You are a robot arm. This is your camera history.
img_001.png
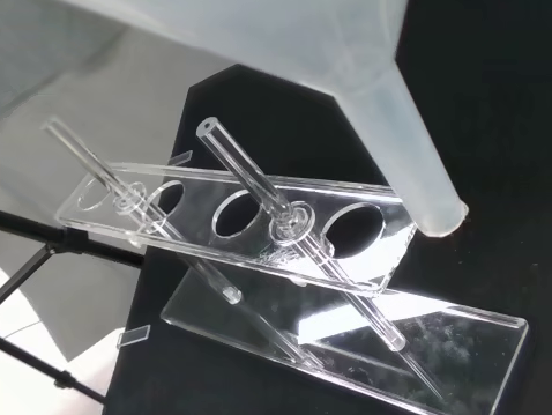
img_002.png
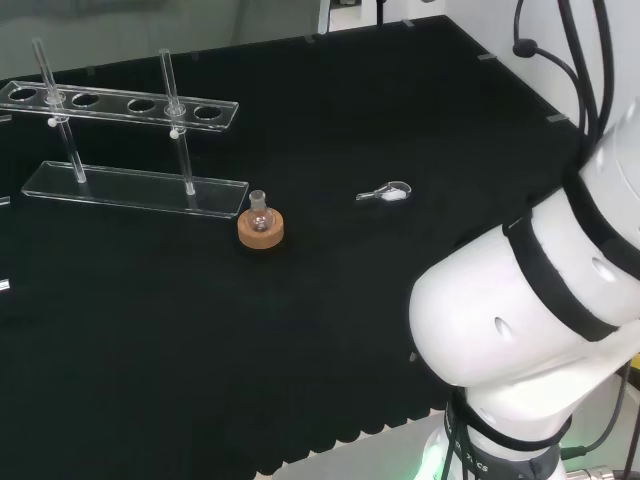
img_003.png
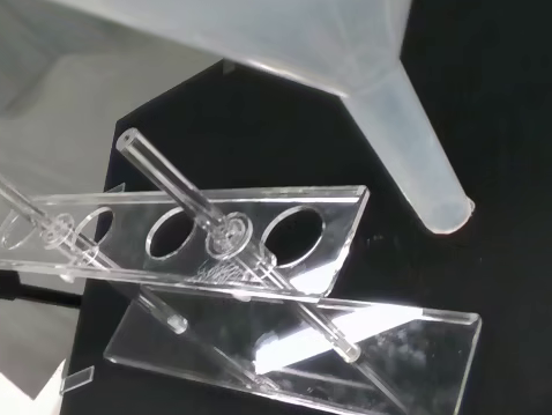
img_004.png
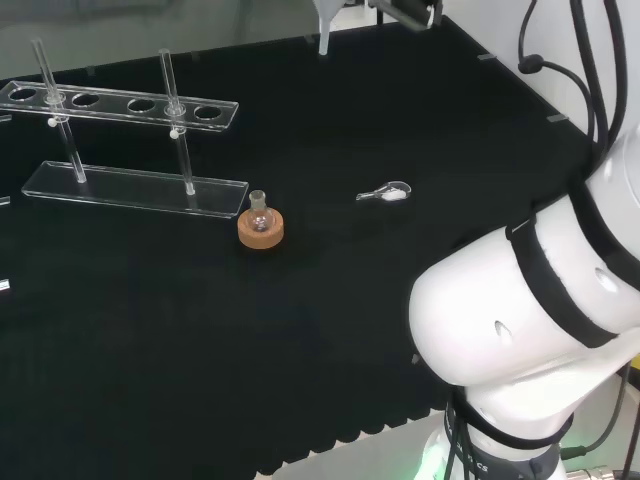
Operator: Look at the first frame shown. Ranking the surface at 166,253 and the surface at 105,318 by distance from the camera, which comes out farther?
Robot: The surface at 105,318 is deeper.
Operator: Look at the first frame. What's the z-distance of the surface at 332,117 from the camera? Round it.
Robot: It's roughly 0.9 m from the lens.
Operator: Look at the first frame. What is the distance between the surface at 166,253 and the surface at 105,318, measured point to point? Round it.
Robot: Just about 0.9 m.
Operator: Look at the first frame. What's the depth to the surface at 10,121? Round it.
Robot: Roughly 1.6 m.
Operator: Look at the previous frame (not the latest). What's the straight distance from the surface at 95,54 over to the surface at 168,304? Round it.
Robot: 0.9 m
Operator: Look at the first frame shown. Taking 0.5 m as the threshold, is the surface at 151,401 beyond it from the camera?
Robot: Yes
